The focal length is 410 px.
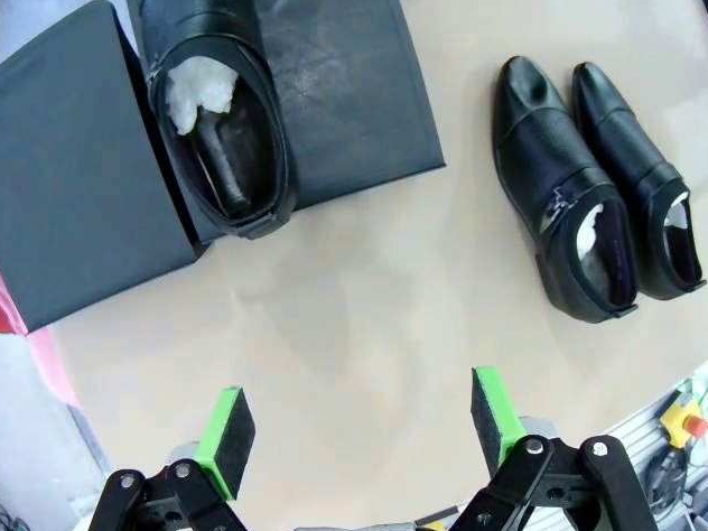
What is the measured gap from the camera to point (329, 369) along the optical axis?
15.54 inches

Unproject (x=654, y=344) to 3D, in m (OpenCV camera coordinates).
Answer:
(0.388, 0.100, 0.416)

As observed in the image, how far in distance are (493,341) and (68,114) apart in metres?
0.457

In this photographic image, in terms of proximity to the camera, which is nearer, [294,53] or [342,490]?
[294,53]

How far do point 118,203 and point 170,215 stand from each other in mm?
49

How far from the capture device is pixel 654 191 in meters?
0.315

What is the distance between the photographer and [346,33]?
0.927 ft

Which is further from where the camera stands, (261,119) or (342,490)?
(342,490)

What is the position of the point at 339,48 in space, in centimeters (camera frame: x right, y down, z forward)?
(-1.1, -16.9, 28.6)

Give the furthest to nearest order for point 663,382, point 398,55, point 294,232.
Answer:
point 663,382 → point 294,232 → point 398,55

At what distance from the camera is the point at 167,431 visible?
390 millimetres

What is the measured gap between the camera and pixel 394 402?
1.316ft

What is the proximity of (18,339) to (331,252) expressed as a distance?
1.654 m

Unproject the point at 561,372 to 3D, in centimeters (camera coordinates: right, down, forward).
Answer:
(23.6, 12.1, 41.0)

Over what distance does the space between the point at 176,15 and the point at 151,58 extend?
3.4 cm

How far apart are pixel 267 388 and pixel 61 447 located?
1616mm

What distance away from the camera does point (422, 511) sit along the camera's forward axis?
41.3 cm

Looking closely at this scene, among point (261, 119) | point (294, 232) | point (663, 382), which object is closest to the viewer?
point (261, 119)

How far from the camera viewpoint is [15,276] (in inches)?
11.63

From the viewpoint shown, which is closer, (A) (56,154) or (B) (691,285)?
(A) (56,154)

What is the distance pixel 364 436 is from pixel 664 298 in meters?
0.362

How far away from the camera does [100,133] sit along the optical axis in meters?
0.276

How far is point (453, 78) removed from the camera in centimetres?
38.0
